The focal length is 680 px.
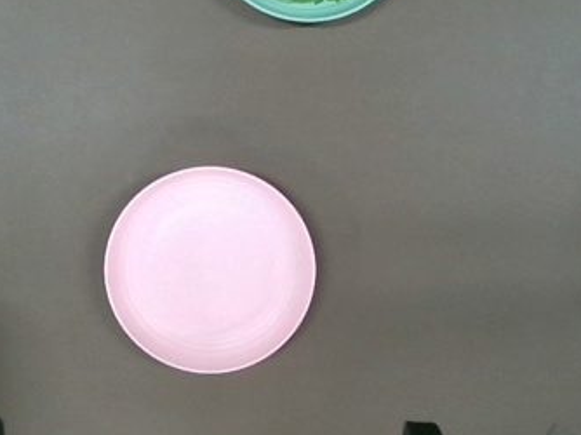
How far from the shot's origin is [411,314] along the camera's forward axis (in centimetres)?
68.2

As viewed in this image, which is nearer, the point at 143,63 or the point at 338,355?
the point at 143,63

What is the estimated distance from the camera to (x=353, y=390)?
68.6cm

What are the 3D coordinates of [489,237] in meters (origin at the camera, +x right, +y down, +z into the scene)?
(0.196, 0.019, 0.679)

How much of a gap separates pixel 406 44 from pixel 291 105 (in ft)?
0.41

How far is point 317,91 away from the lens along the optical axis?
651 mm

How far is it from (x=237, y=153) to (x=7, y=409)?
0.35 meters

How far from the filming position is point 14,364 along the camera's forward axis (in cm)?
65.7

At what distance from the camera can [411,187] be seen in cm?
66.8

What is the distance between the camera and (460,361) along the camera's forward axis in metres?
0.69

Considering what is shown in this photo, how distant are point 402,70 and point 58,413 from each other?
48.1 centimetres

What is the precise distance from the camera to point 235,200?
2.138ft

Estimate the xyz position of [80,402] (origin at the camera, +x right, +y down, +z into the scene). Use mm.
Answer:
(-211, 186, 667)

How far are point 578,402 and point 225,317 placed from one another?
14.56 inches

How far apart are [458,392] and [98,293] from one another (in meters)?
0.38

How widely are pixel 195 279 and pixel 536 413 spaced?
372 millimetres

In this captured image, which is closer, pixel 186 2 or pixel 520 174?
pixel 186 2

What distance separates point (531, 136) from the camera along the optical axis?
0.67 m

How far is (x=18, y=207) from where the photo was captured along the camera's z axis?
0.64 metres

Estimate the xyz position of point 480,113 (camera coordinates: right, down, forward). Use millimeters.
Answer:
(184, -101, 665)
